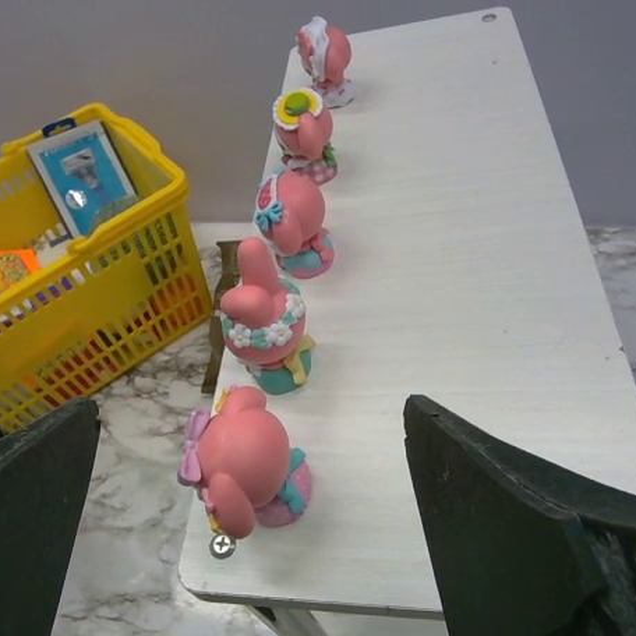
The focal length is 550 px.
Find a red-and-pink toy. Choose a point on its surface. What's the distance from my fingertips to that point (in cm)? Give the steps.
Where the fingertips would meet: pixel (247, 410), depth ≈ 14.9 cm
Red-and-pink toy: pixel (289, 209), depth ≈ 29.2 cm
Ahead = object depth − fingertip depth = 29.2 − 14.9 = 14.3 cm
Right of the fingertips ≈ 1.6 cm
Down from the fingertips ≈ -8.8 cm
Total distance = √(ahead² + right² + down²) = √(14.3² + 1.6² + (-8.8)²) = 16.9 cm
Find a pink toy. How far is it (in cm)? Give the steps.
Location: (248, 477)
Edges: (200, 496), (288, 437)
Span in the image = √((288 − 200)² + (496 − 437)²) = 106 px
Actual span ≈ 4.0 cm
Depth = focal length × actual span / span in the image = 550 × 4.0 / 106 = 20.8 cm
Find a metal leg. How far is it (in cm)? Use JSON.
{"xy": [296, 626], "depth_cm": 35.1}
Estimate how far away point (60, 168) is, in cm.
78.7
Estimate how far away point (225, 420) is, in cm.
21.2
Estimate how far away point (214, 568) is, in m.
0.234
